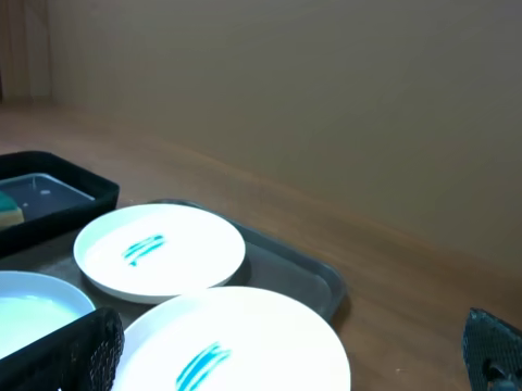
Input: After going 20 centimeters forward, am I still short of the back plate at (160, 252)?
Output: Yes.
